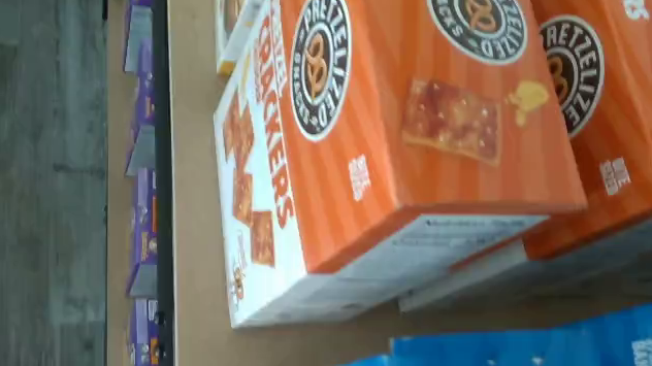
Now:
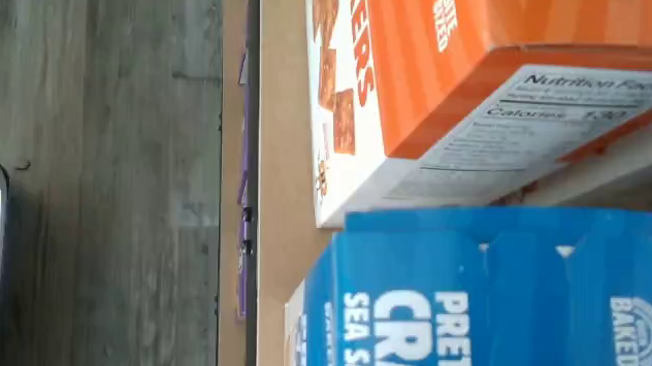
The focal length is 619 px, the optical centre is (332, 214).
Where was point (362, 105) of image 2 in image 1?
[282, 227]
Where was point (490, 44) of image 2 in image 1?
[397, 204]
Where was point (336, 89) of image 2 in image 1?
[253, 208]
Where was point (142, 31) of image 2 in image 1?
[21, 124]
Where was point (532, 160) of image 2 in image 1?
[425, 270]
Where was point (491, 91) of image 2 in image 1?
[397, 230]
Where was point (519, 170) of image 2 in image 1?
[414, 278]
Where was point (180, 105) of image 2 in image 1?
[61, 198]
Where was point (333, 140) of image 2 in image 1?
[250, 251]
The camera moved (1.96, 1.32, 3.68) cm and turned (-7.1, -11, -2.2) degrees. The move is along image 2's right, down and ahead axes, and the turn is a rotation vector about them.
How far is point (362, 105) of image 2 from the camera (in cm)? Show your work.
Same point in image 1: (282, 227)
Lens distortion: small
Corrected for the turn = (282, 227) rotated by (7.1, 11, 2.2) degrees = (402, 150)
Disparity in y = 150 - 105 = 45 px
Pixels from centre = 150 - 214 = -64 px
Depth = (focal length * move down - pixels from centre * move ahead) / disparity = (619 * 1.32 - (-64) * 3.68) / 45 = (817.08 - (-235.52)) / 45 = 1052.6 / 45 = 23.4 cm
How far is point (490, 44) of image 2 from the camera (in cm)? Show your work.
Same point in image 1: (397, 204)
Lens distortion: small
Corrected for the turn = (397, 204) rotated by (7.1, 11, 2.2) degrees = (524, 130)
Disparity in y = 130 - 44 = 86 px
Pixels from centre = 130 - 214 = -84 px
Depth = (focal length * move down - pixels from centre * move ahead) / disparity = (619 * 1.32 - (-84) * 3.68) / 86 = (817.08 - (-309.12)) / 86 = 1126.2 / 86 = 13.1 cm
